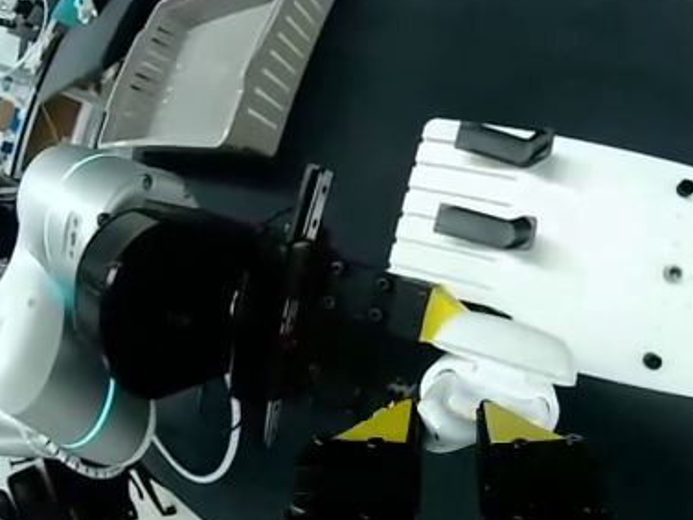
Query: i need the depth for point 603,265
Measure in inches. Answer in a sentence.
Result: From the lens, point 603,265 is about 8.3 inches away.
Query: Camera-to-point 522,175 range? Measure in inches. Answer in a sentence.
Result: Point 522,175 sits 9.6 inches from the camera.
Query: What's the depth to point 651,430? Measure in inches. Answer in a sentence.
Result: The distance from the camera to point 651,430 is 7.4 inches.
